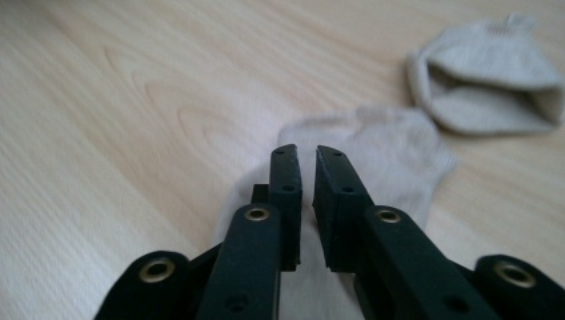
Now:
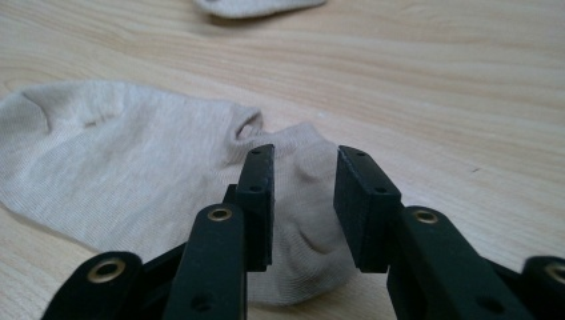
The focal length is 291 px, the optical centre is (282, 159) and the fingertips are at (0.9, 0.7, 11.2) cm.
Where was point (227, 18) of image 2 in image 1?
[454, 131]
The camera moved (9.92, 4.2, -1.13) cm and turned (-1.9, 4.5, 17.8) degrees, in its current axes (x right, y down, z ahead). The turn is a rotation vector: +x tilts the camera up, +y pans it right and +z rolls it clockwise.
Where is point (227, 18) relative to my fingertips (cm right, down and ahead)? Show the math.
In image 1: (454, 131)
Lens distortion: small
Without the rotation = (454, 131) rotated by (1.9, -4.5, -17.8) degrees = (408, 77)
Parallax in x = 408 - 227 = 181 px
Pixels from centre = 408 - 282 = 126 px
Depth = (focal length × move right - pixels from centre × move ahead) / parallax = (291 × 9.92 - 126 × (-1.13)) / 181 = (2886.72 - (-142.38)) / 181 = 3029.1 / 181 = 16.7 cm
Right of the camera = (x - centre x) × depth / focal length = (227 - 282) × 16.7 / 291 = -3.2 cm
Down from the camera = (y - centre y) × depth / focal length = (18 - 159) × 16.7 / 291 = -8.1 cm
Offset = (right, down, depth) - fingertips = (-3.2, -8.1, 16.7) - (0.9, 0.7, 11.2) = (-4.1, -8.8, 5.5) cm
Between the fingers? no
